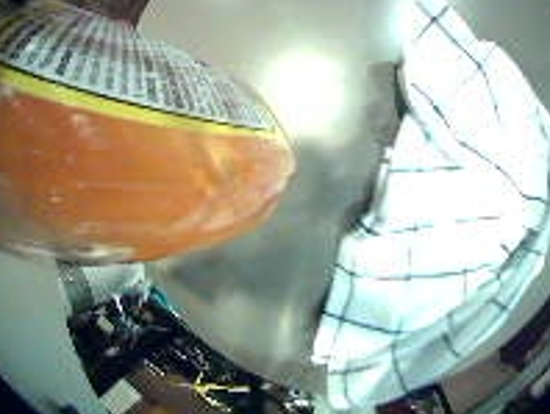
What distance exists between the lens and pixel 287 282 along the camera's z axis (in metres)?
0.232

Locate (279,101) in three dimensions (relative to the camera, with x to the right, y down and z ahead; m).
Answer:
(0.004, -0.102, 0.187)

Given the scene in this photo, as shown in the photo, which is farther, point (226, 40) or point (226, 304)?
point (226, 304)

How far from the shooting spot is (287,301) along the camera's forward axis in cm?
23.8

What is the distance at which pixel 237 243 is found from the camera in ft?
0.767

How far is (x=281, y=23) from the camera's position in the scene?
16.4cm

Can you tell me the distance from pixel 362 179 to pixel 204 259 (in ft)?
0.636

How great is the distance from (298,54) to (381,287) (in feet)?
0.797

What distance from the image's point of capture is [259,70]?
183 mm

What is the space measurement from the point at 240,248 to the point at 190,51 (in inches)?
9.40

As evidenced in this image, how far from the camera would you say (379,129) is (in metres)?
0.174

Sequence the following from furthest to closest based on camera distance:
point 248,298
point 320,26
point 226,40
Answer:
point 248,298 → point 226,40 → point 320,26

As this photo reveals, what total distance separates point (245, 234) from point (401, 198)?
15.4 centimetres

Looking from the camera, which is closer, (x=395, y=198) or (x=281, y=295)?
(x=395, y=198)

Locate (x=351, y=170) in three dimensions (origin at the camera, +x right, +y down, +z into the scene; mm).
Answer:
(72, -30, 190)

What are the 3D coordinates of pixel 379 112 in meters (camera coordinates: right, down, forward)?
(0.100, -0.082, 0.169)

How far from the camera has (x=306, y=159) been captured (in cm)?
19.7

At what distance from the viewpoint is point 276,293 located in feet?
0.782

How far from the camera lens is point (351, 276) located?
0.200 m

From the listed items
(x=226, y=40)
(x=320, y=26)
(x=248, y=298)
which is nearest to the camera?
(x=320, y=26)

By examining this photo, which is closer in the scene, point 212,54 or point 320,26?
point 320,26

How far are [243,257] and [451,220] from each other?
212 mm

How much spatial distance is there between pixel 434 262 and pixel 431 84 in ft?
0.525
